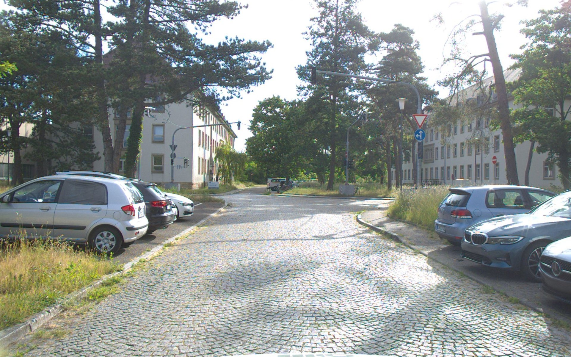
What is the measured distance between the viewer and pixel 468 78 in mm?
27493

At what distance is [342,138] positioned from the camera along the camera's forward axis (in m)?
50.4

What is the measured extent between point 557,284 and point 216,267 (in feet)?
17.7

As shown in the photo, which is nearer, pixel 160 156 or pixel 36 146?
pixel 36 146

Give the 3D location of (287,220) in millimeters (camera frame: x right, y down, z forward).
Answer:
(-104, 1685, 19086)

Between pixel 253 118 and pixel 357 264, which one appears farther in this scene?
pixel 253 118

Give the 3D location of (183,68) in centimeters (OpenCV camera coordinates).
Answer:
(-570, -545, 2565)

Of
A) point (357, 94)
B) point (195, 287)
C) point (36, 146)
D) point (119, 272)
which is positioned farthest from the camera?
point (357, 94)

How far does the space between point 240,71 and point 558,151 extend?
23230 millimetres

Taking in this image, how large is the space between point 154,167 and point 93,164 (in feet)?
23.9

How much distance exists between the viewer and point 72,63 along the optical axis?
27.4m

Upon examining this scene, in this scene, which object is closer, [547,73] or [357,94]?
[547,73]

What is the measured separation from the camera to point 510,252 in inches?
310

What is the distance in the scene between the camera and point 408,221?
17150 millimetres

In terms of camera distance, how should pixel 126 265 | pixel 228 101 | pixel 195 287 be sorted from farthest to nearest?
pixel 228 101 → pixel 126 265 → pixel 195 287

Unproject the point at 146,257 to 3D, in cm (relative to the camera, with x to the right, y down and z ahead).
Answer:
(-301, 164, 1004)

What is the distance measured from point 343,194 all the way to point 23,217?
3938 centimetres

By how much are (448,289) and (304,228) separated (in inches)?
341

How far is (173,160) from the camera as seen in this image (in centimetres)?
5805

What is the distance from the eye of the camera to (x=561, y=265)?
6.10 metres

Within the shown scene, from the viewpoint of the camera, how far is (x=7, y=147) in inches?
1874

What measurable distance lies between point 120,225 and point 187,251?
1.88 m

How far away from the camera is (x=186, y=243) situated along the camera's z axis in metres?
12.5
